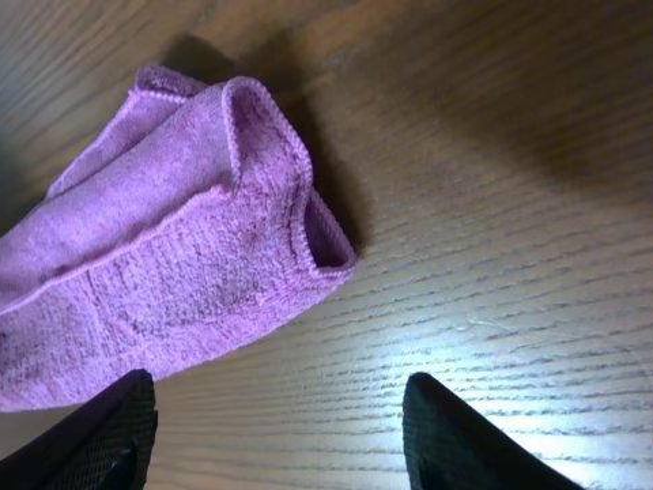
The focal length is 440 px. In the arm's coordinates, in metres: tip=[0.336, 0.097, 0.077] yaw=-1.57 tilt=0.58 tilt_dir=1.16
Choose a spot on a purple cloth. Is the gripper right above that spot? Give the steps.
Purple cloth: pixel (178, 247)
Going straight down, the gripper lands at: (396, 292)
Error right in the picture ~ -0.100 m
Error up in the picture ~ 0.009 m
Picture right, in the arm's axes = (cos(yaw), sin(yaw)) = (cos(-1.57), sin(-1.57)) = (0.001, -1.000)
Picture up, in the arm's axes = (-sin(yaw), cos(yaw)) = (1.000, 0.001)
Move = error right * picture right + error up * picture up = -0.100 * (0.001, -1.000) + 0.009 * (1.000, 0.001) = (0.009, 0.100) m
New position = tip + move = (0.336, 0.097) + (0.009, 0.100) = (0.345, 0.197) m
Length of the move = sqrt(0.009**2 + 0.100**2) = 0.100 m
Lined up (within 0.02 m)? 0.100 >= 0.02, so no
